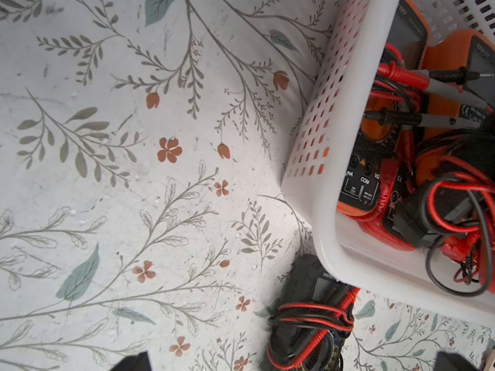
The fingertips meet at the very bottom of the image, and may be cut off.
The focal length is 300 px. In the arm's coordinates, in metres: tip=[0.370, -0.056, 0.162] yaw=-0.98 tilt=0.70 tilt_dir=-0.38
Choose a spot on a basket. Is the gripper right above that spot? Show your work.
Basket: pixel (351, 84)
Going straight down, the gripper lands at: (170, 258)
Offset right in the image ≈ 0.068 m
Offset up in the image ≈ 0.100 m
Image right, in the arm's axes = (cos(yaw), sin(yaw)) = (cos(-0.98), sin(-0.98)) = (0.557, -0.830)
Image up, in the arm's axes = (-sin(yaw), cos(yaw)) = (0.830, 0.557)
Move = offset right * image right + offset up * image up = 0.068 * (0.557, -0.830) + 0.100 * (0.830, 0.557) = (0.121, -0.001) m
New position = tip + move = (0.370, -0.056) + (0.121, -0.001) = (0.491, -0.057) m
Distance to move = sqrt(0.121^2 + (-0.001)^2) = 0.121 m
Lined up (within 0.02 m)? 0.121 >= 0.02, so no
